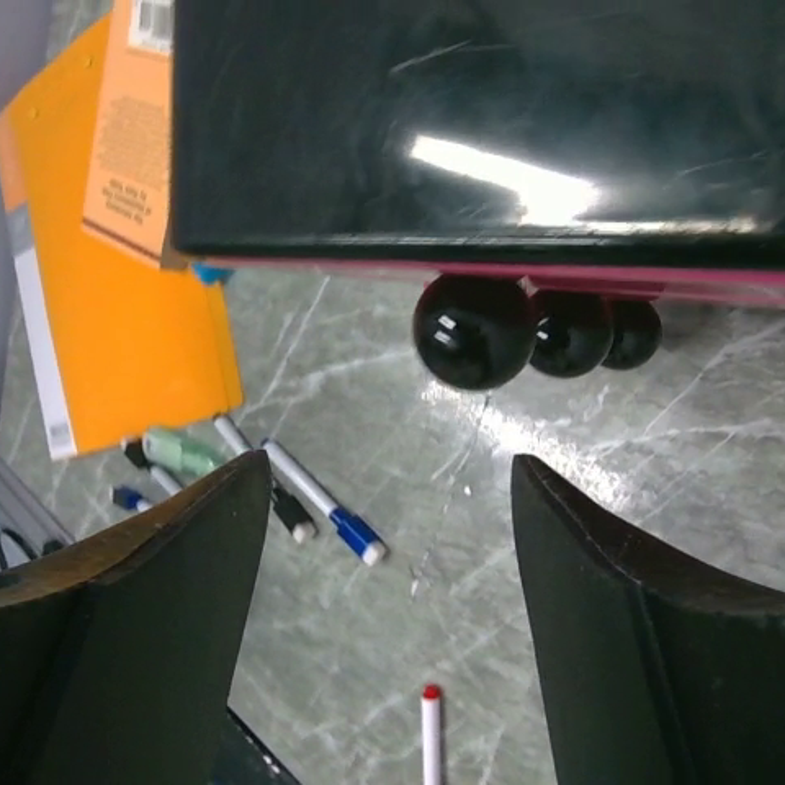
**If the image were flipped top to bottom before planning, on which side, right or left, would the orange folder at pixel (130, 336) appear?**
left

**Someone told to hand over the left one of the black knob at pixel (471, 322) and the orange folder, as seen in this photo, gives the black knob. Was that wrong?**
yes

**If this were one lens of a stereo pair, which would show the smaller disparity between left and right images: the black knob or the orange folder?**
the orange folder

